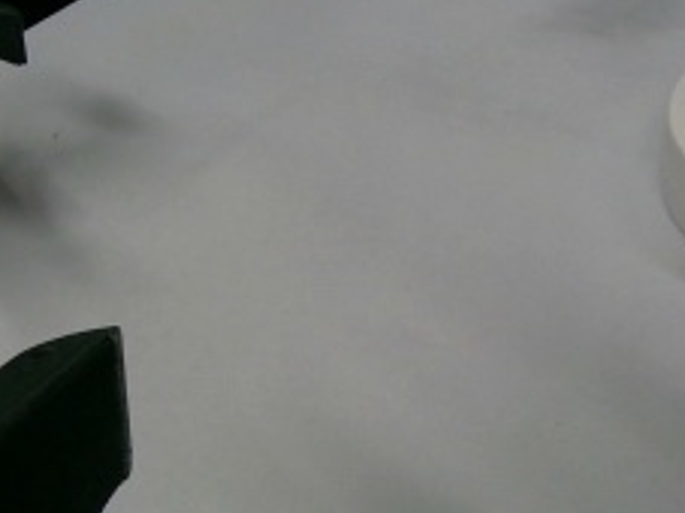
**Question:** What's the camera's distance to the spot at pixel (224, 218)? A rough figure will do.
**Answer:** 29 cm

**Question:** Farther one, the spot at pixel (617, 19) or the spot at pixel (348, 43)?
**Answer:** the spot at pixel (348, 43)

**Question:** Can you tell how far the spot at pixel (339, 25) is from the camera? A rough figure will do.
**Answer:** 37 cm

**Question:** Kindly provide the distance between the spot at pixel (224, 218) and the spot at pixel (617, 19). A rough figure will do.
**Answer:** 20 cm

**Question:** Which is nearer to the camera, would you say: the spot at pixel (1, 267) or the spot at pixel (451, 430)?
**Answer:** the spot at pixel (451, 430)

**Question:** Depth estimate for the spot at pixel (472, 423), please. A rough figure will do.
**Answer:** 18 cm

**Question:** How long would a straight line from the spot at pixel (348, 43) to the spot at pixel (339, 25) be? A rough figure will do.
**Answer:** 2 cm

